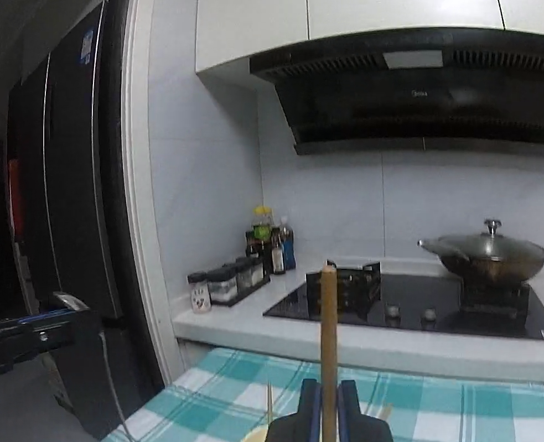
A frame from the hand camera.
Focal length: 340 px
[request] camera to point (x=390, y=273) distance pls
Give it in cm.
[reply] Looking through the camera, point (x=390, y=273) is about 111.9 cm away.
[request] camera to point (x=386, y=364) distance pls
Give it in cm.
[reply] Looking through the camera, point (x=386, y=364) is about 61.3 cm away.
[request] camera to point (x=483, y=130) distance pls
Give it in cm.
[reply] Looking through the camera, point (x=483, y=130) is about 88.2 cm away.
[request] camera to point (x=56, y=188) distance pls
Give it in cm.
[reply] Looking through the camera, point (x=56, y=188) is about 107.2 cm away.
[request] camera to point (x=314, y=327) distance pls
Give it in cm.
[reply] Looking through the camera, point (x=314, y=327) is about 75.9 cm away.
